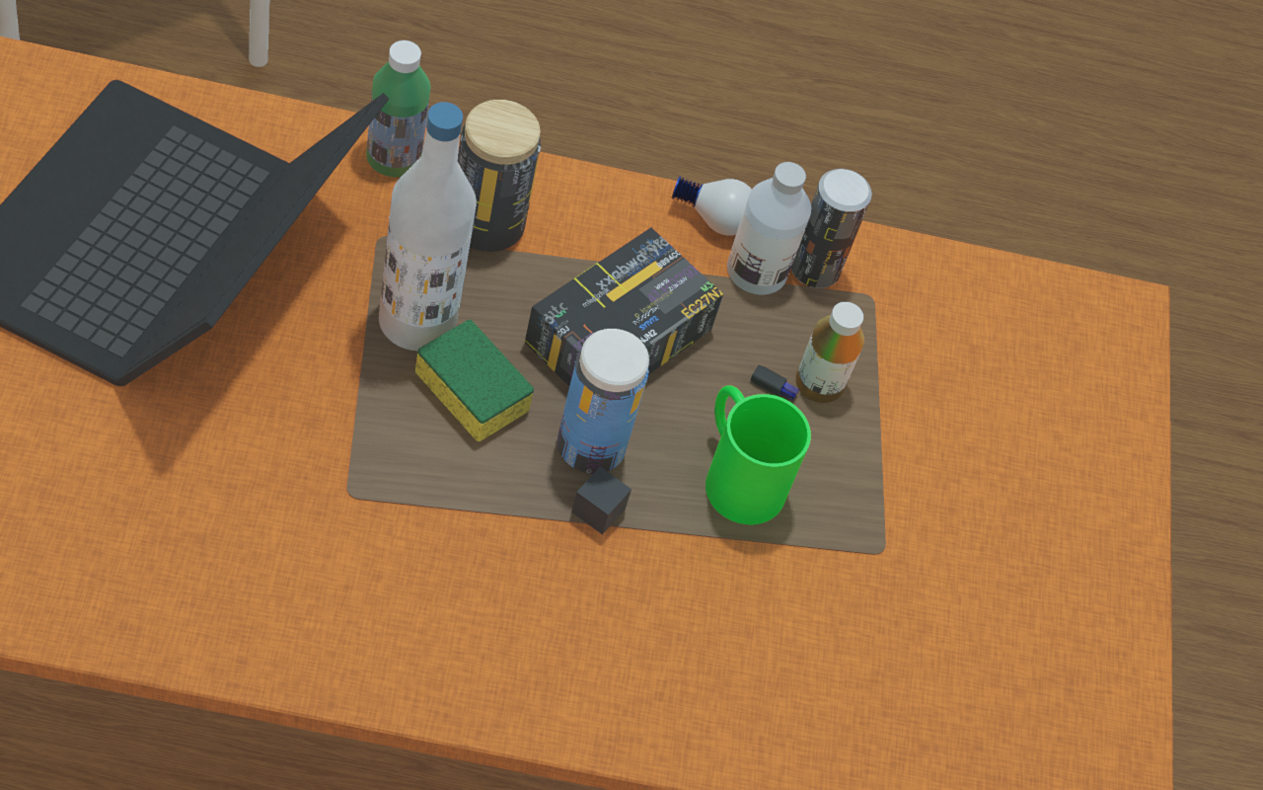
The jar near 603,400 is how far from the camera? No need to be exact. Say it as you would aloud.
One hundred ninety-three centimetres.
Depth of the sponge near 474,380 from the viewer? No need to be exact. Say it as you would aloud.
Two hundred three centimetres.
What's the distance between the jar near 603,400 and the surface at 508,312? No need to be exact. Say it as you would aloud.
Twenty-three centimetres.
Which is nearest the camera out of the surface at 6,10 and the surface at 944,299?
The surface at 944,299.
